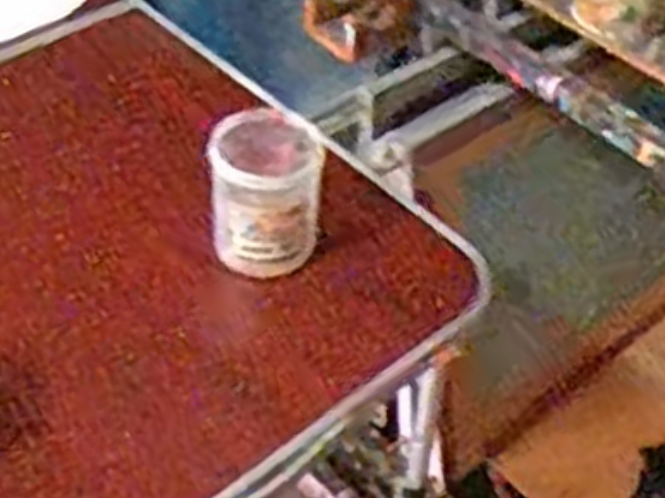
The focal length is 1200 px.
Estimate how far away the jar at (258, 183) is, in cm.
108.5
